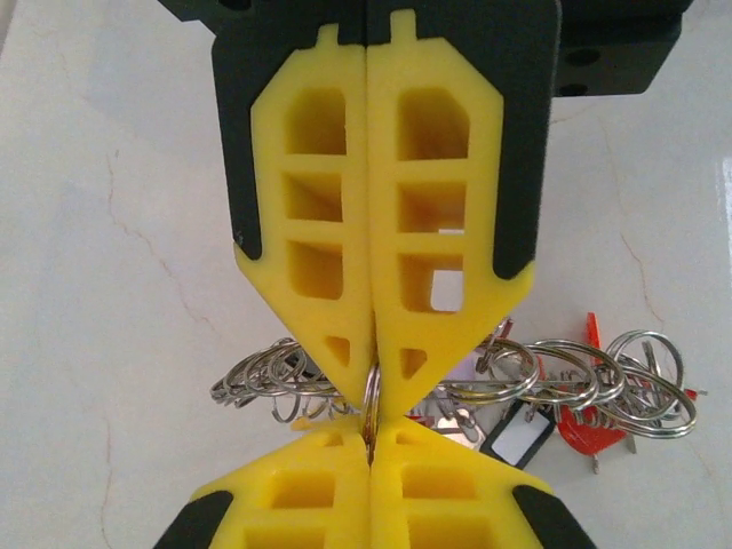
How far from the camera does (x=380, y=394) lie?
8.0 cm

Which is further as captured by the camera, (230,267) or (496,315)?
(230,267)

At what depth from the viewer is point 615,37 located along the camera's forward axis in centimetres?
9.0

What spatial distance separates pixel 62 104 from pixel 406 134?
1.674 ft

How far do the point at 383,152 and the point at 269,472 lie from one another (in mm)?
51

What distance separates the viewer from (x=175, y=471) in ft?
0.968

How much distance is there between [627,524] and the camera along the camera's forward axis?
20.3 cm

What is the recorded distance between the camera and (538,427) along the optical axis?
0.225 m

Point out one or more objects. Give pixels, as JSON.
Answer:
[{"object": "keys", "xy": [595, 427]}, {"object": "keyring", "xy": [368, 400]}]

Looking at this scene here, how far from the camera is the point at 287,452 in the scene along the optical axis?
0.075 meters

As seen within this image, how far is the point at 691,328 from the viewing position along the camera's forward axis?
0.212 m

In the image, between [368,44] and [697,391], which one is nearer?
[368,44]

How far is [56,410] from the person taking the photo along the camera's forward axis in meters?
0.348

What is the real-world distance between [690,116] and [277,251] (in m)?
0.257

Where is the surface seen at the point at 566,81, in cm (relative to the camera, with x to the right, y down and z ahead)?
(4.7, -4.5, 10.5)

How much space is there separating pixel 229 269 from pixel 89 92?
270mm

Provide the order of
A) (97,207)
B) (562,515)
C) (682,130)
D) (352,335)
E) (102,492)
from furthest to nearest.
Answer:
(97,207), (102,492), (682,130), (352,335), (562,515)

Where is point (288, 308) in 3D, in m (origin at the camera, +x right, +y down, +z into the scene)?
(-0.014, 0.006, 0.080)
